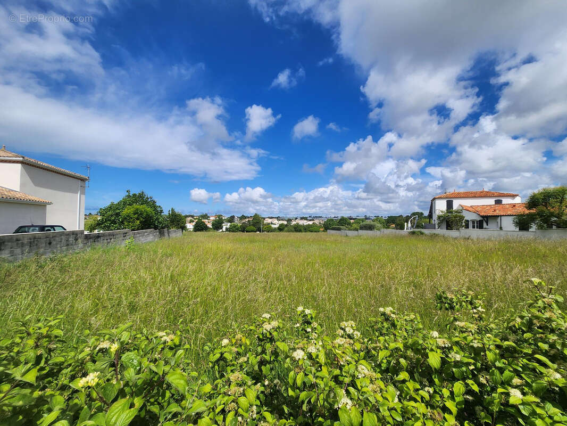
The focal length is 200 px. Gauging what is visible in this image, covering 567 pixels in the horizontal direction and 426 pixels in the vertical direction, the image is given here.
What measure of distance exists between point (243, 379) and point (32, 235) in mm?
8195

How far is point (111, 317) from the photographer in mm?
2578

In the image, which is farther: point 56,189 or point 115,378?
point 56,189

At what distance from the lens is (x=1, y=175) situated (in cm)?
1299

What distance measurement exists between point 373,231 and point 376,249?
17.2m

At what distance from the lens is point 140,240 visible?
40.1 ft

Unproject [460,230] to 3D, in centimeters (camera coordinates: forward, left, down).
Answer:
(1742, -1534, 155)

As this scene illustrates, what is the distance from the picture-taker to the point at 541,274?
4129 mm

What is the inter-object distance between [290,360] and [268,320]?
494 mm

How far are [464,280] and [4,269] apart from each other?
9191 mm

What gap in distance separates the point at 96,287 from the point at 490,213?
36.9 meters

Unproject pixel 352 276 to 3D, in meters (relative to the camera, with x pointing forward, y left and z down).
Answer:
(4.51, -1.56, 1.43)

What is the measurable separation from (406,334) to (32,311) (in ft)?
14.0

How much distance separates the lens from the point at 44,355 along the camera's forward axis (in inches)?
38.8

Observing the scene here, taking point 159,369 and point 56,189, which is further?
point 56,189

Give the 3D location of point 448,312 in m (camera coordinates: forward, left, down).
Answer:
(2.97, -2.43, 1.47)

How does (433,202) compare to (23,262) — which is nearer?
(23,262)

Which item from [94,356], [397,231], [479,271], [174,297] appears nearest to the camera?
[94,356]

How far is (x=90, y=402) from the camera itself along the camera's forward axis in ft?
2.50

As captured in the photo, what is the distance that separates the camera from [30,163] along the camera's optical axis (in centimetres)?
1357

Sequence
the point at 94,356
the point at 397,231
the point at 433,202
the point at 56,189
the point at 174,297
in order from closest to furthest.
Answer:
the point at 94,356, the point at 174,297, the point at 56,189, the point at 397,231, the point at 433,202

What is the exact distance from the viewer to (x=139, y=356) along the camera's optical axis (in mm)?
1028

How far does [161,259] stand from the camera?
5641 millimetres
